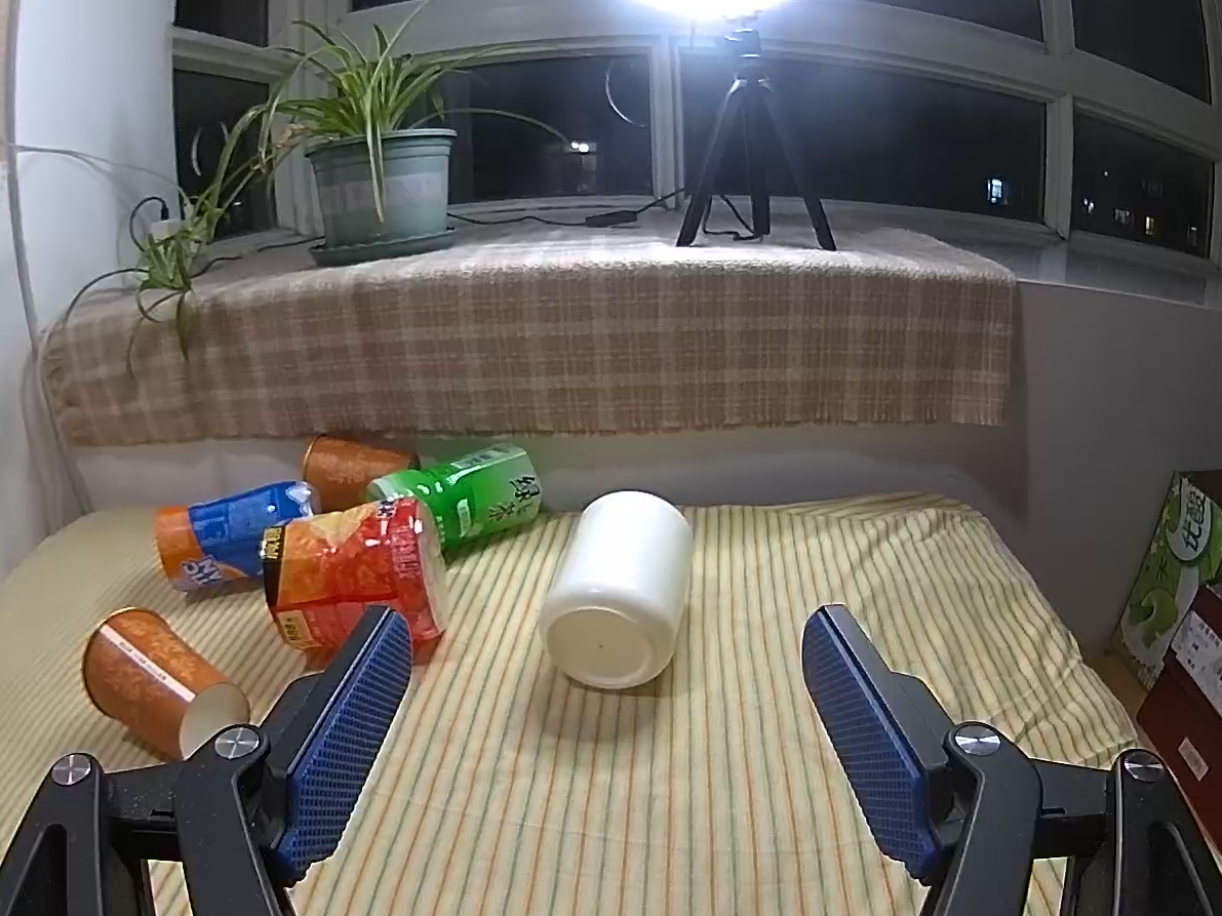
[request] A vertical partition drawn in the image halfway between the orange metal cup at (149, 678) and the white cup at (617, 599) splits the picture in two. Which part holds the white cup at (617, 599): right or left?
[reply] Right
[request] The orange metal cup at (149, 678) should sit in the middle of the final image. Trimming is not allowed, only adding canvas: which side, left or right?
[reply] Left
